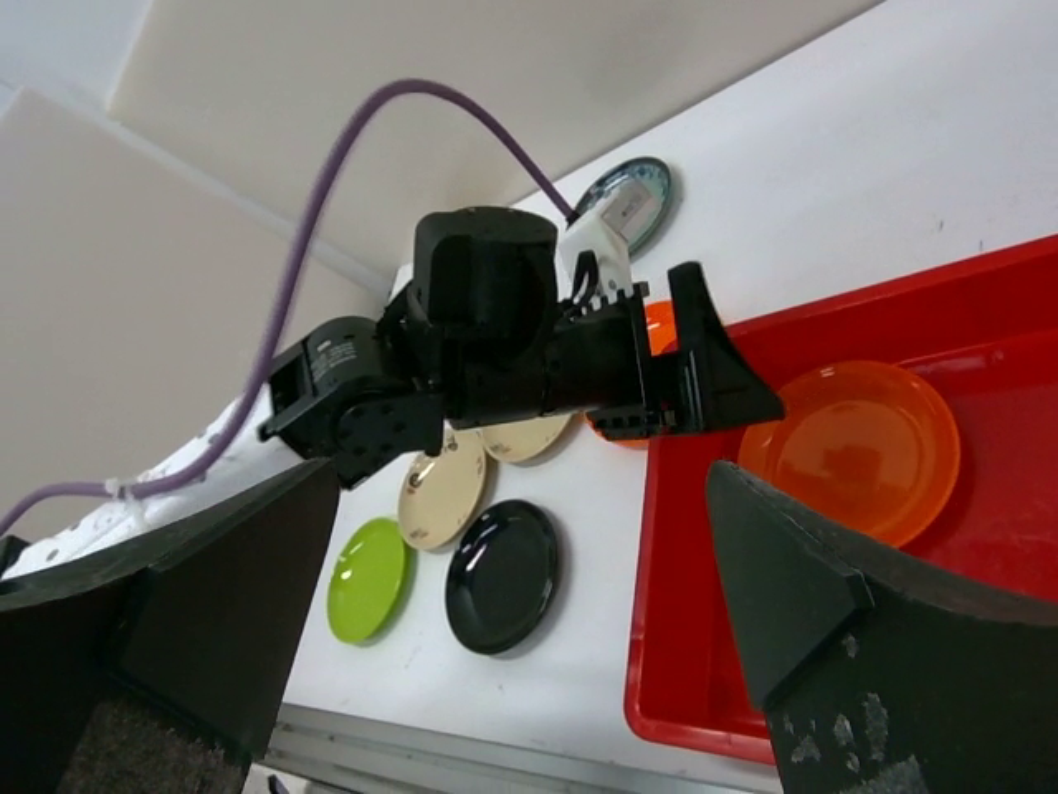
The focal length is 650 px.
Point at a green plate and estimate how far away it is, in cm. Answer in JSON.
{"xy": [369, 574], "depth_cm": 79.0}
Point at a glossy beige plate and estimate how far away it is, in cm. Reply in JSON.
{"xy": [513, 442], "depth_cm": 71.3}
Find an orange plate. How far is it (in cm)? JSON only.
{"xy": [865, 445], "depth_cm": 45.7}
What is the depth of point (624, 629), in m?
0.53
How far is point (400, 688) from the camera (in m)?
0.68
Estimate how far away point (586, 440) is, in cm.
65.0
